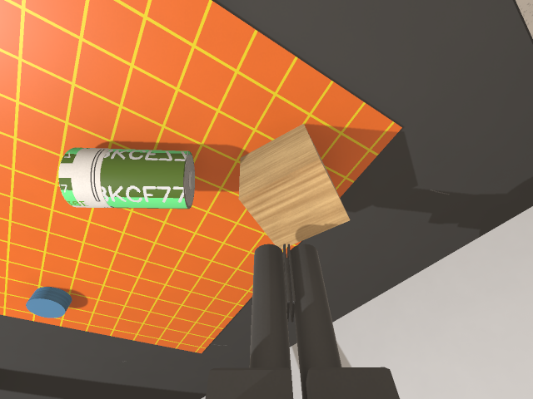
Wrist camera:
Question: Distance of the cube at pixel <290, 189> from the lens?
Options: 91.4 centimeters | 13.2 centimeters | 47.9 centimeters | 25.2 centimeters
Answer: 13.2 centimeters

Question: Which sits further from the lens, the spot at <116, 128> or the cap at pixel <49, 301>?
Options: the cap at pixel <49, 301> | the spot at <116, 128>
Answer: the cap at pixel <49, 301>

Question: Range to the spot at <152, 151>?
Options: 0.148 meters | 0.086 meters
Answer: 0.148 meters

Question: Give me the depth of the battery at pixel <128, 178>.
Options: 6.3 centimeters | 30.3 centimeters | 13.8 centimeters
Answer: 13.8 centimeters

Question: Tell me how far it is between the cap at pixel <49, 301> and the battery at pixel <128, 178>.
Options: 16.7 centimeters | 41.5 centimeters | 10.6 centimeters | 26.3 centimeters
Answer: 16.7 centimeters

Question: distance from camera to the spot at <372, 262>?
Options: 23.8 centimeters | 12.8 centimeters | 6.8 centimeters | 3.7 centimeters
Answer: 23.8 centimeters

